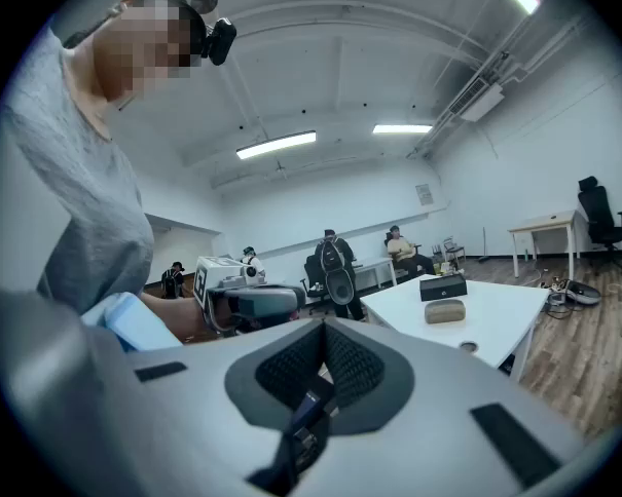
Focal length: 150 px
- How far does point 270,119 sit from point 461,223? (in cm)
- 471 centimeters
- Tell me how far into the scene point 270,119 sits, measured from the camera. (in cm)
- 202 centimeters
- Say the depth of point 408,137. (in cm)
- 270 centimeters
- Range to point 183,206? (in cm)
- 223 centimeters
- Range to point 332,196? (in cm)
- 337 centimeters
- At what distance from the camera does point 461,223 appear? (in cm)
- 286 centimeters
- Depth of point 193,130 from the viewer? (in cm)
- 176 centimeters
